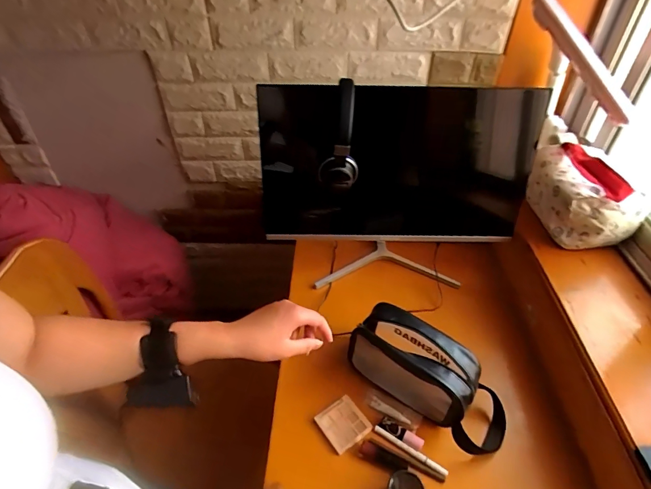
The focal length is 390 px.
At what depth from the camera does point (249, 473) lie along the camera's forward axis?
96.6cm

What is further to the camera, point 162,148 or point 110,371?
point 162,148

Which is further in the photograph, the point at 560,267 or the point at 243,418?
the point at 243,418

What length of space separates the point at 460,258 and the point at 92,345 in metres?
0.72

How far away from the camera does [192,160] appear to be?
1.13 meters

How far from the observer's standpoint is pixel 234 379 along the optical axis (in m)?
1.05

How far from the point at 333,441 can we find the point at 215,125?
2.760 feet

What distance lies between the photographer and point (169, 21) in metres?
0.90

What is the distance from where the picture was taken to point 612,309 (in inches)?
26.66

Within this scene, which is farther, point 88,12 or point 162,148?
point 162,148

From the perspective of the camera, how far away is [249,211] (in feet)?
4.08

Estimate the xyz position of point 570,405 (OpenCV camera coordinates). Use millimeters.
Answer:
(418, 274, 661)

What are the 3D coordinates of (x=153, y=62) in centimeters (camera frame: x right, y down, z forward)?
(-41.9, -44.4, 94.5)

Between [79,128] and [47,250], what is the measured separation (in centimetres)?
45.7

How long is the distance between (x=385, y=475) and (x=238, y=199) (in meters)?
0.88

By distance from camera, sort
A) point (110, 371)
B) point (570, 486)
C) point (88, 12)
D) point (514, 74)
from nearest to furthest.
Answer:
1. point (110, 371)
2. point (570, 486)
3. point (88, 12)
4. point (514, 74)

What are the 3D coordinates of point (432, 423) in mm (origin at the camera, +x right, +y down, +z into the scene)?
(176, 295, 639)

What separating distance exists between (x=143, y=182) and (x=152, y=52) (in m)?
0.40

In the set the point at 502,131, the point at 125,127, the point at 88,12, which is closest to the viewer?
the point at 88,12

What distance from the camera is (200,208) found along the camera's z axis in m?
1.25

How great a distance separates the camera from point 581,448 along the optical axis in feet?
2.01

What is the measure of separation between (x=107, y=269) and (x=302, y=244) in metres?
0.49

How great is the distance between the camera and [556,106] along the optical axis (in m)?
0.97
